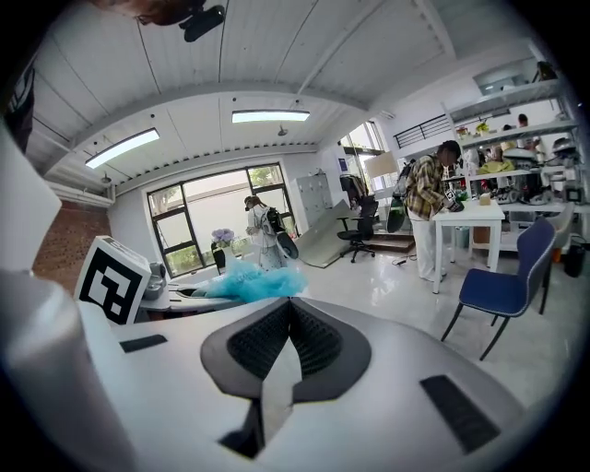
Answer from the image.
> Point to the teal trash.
x=250, y=280
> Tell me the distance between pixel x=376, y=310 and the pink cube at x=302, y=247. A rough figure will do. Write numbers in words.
no pink cube in view
